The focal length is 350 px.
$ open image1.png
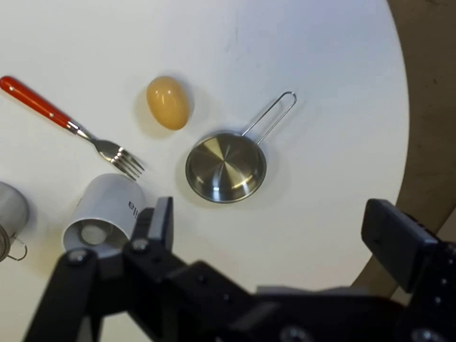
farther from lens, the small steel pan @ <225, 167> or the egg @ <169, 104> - the small steel pan
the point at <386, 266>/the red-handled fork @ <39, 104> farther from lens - the red-handled fork @ <39, 104>
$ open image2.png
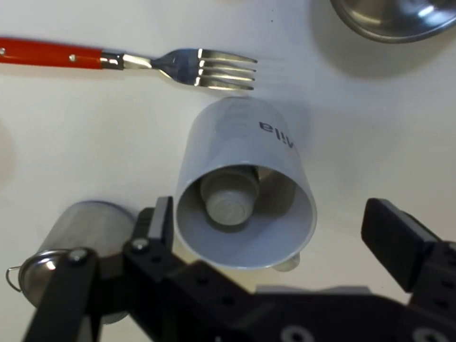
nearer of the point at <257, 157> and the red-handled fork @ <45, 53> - the point at <257, 157>
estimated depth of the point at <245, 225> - 249 mm
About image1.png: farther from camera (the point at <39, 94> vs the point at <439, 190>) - the point at <439, 190>
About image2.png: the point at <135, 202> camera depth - 316 mm
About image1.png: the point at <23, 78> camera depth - 383 mm
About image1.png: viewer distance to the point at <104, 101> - 402 mm
